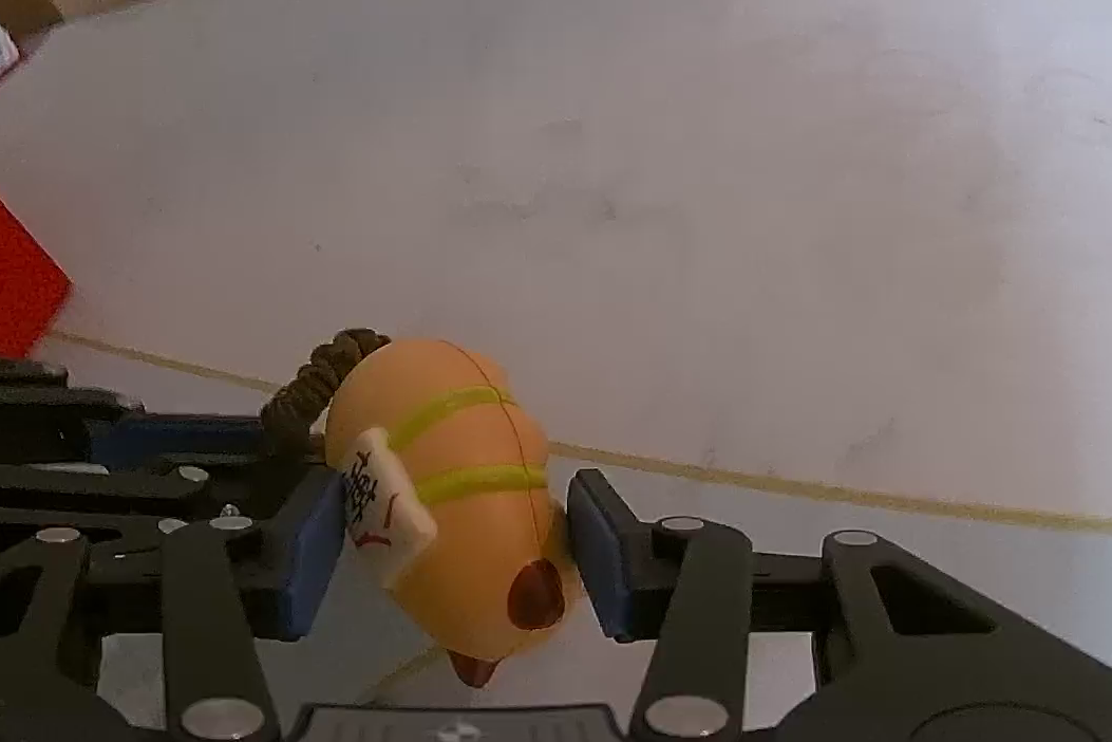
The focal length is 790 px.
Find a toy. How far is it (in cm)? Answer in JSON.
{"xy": [454, 519], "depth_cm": 13.0}
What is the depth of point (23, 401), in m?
0.17
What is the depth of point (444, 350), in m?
0.15
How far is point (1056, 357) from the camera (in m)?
0.18
